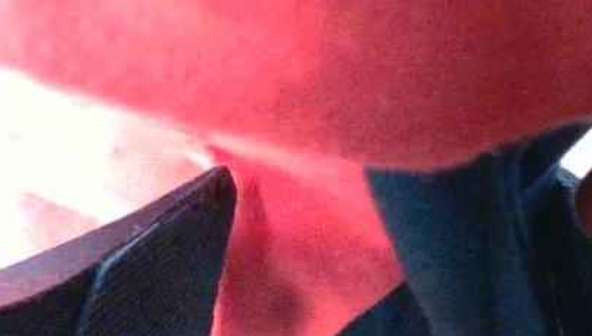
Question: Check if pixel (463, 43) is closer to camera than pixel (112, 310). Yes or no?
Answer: Yes

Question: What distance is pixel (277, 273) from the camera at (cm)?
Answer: Roughly 15.2 centimetres

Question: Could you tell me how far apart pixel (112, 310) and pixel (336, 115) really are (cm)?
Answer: Roughly 4.3 centimetres

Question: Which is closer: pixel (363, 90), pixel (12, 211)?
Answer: Pixel (363, 90)

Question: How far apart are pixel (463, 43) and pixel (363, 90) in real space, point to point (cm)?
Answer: Roughly 1.4 centimetres

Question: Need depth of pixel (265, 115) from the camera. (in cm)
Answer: Roughly 8.5 centimetres

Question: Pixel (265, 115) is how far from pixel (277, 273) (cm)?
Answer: Roughly 7.4 centimetres

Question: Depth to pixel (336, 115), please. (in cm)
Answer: Roughly 8.1 centimetres

